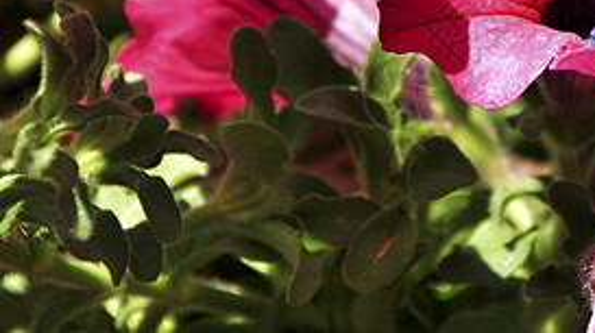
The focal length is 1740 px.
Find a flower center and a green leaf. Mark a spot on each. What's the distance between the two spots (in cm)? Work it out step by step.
Flower center: pixel (593, 5), depth: about 31.1 cm
Green leaf: pixel (53, 75), depth: about 28.8 cm
Difference across the image: about 9.1 cm
Depth difference = 31.1 - 28.8 = 2.3 cm
Total distance = sqrt(difference across the image^2 + depth difference^2) = sqrt(9.1^2 + 2.3^2) = 9.4 cm
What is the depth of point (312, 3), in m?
0.365
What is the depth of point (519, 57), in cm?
27.5
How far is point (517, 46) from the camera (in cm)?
27.7
